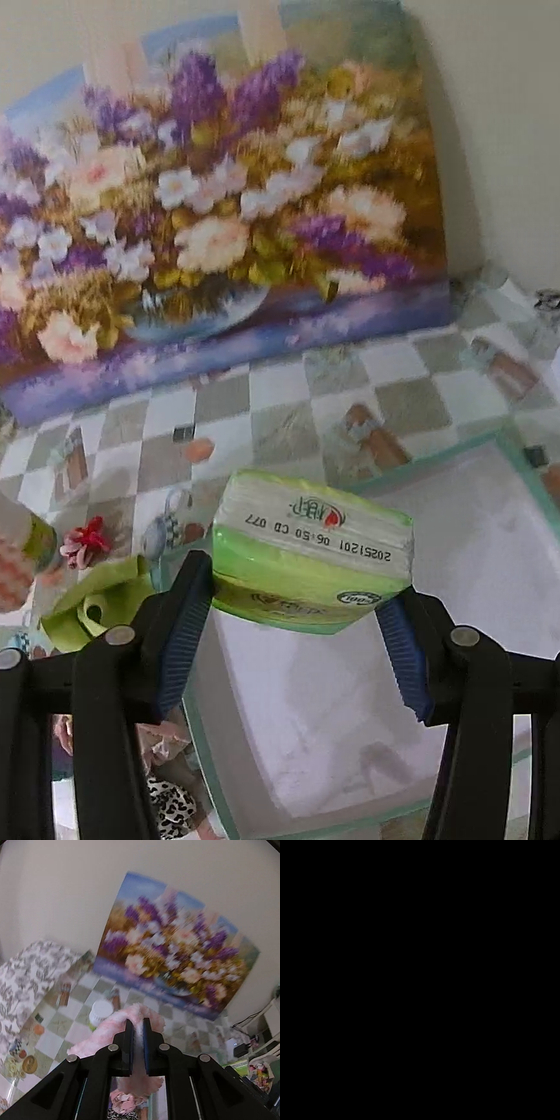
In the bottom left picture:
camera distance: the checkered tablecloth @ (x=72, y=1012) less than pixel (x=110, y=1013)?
No

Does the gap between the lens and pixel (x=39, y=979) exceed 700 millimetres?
No

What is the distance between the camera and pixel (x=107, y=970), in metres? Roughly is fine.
I'd estimate 0.49 metres.

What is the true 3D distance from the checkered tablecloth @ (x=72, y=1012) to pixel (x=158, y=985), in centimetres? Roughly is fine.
About 32 centimetres.

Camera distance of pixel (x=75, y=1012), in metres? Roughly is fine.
Around 0.35 metres.

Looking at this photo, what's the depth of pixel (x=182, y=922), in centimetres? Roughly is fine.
39 centimetres or so.

